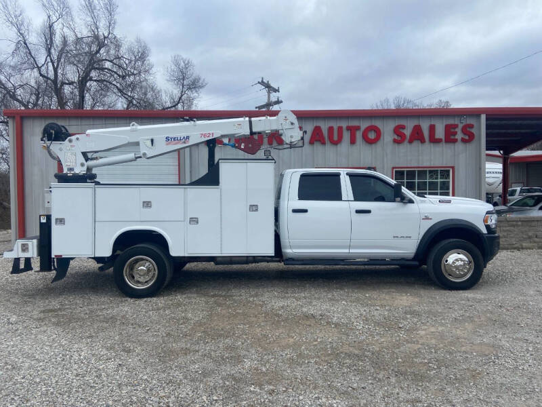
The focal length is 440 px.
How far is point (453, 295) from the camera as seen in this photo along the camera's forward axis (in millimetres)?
7004

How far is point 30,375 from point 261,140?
537 cm

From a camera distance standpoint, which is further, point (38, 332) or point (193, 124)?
point (193, 124)

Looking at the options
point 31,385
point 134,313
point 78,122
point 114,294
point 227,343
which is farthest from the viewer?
point 78,122

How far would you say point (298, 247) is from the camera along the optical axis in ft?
24.1

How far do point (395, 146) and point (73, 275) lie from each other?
9.19 meters

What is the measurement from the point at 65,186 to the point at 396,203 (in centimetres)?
528

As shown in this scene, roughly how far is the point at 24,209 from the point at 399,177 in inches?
421

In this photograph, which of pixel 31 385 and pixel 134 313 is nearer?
pixel 31 385

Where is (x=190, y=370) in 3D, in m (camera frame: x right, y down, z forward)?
(-0.79, 1.63, 4.34)

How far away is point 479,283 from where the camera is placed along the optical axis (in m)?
7.92

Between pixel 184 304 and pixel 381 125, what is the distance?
8.61 m

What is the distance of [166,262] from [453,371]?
14.3 ft

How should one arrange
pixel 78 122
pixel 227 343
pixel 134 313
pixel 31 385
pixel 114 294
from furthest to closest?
pixel 78 122, pixel 114 294, pixel 134 313, pixel 227 343, pixel 31 385

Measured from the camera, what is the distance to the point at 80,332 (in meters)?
5.49

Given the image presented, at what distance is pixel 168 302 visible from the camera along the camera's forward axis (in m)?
6.78

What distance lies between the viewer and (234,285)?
7832 millimetres

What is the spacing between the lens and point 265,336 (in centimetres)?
525

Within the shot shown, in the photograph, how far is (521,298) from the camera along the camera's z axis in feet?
22.5

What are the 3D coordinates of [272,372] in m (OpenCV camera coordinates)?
(0.01, 1.63, 4.30)

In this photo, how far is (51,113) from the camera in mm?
12352

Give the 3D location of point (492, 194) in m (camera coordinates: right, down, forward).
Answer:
(14.77, -0.61, 29.70)

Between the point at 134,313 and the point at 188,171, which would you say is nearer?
the point at 134,313
